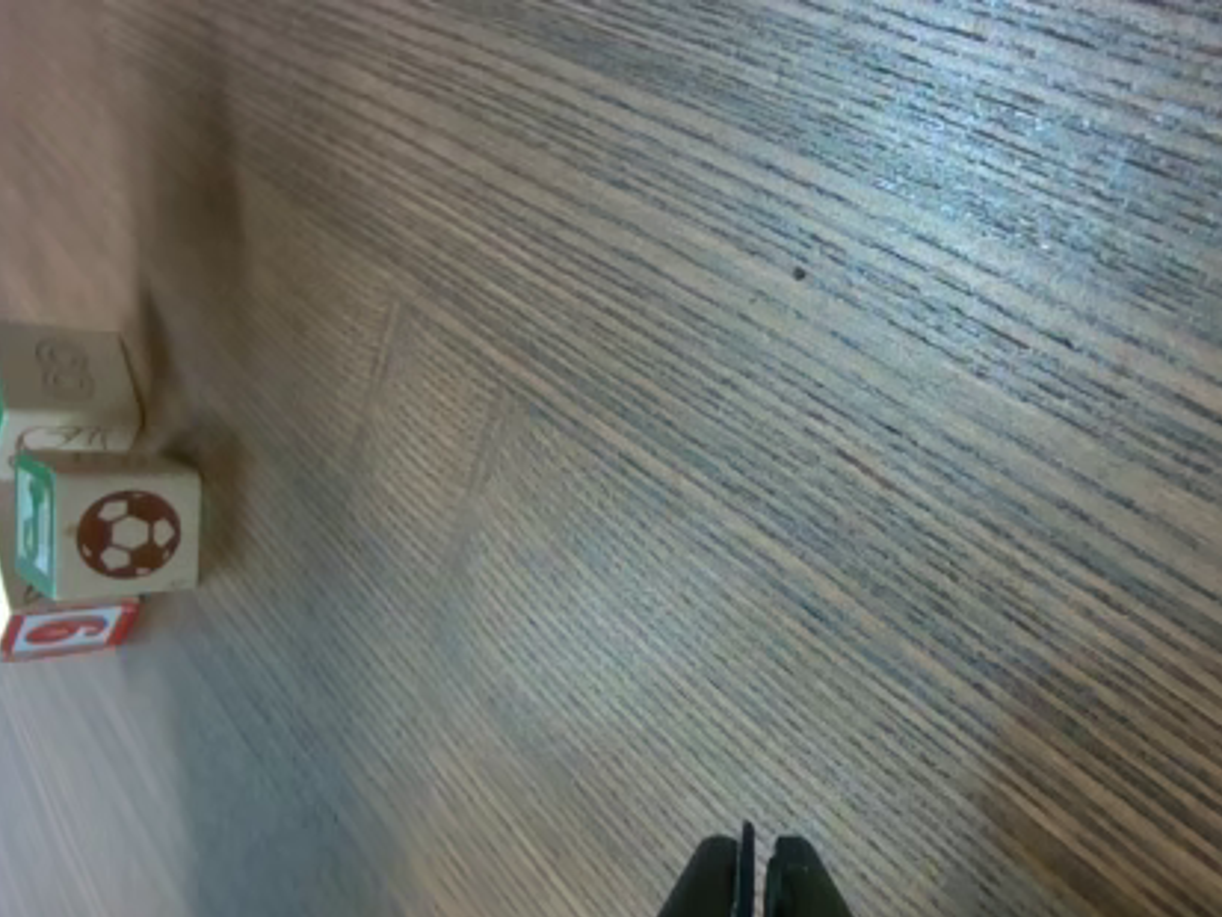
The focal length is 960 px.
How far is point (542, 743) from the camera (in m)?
0.15
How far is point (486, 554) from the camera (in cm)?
15.8
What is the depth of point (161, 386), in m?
0.24
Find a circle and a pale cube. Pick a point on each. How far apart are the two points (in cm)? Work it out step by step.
Circle: pixel (131, 522), depth ≈ 21.8 cm
Pale cube: pixel (51, 400), depth ≈ 23.4 cm
Difference in the image plane ≈ 4.3 cm
Depth difference = 23.4 − 21.8 = 1.6 cm
Straight-line distance = √(difference in the image plane² + depth difference²) = √(4.3² + 1.6²) = 4.6 cm
